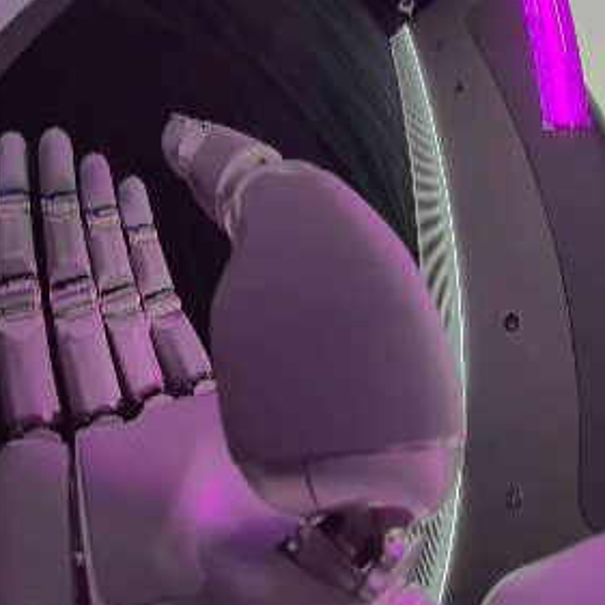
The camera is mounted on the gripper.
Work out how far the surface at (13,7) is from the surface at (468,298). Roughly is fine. 2.0 m
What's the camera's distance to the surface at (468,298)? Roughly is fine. 1.7 m
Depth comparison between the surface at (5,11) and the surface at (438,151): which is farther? the surface at (438,151)
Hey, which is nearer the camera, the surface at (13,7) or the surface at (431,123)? the surface at (13,7)
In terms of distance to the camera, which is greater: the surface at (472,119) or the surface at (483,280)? the surface at (472,119)
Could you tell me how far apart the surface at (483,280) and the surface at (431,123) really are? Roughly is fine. 1.2 m
